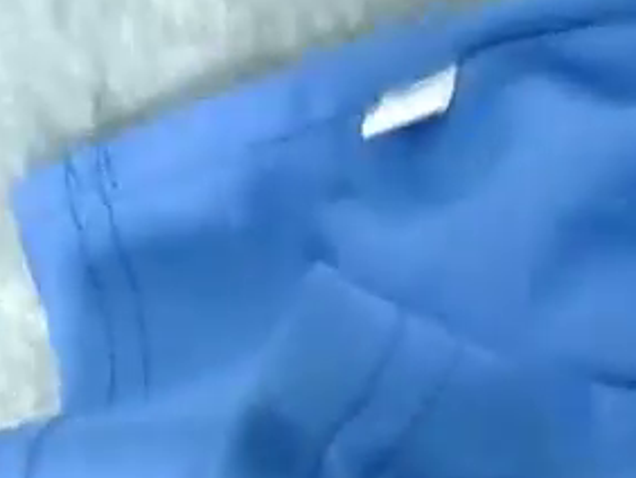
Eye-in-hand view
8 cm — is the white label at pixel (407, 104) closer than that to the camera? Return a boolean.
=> False
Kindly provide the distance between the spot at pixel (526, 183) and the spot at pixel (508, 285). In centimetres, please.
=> 1.6 cm.
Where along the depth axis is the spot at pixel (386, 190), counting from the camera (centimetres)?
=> 16.7 cm.
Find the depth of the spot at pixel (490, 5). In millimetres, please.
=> 173 mm.
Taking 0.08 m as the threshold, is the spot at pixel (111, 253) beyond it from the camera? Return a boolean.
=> True
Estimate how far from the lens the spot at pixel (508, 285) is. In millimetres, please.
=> 160 mm.
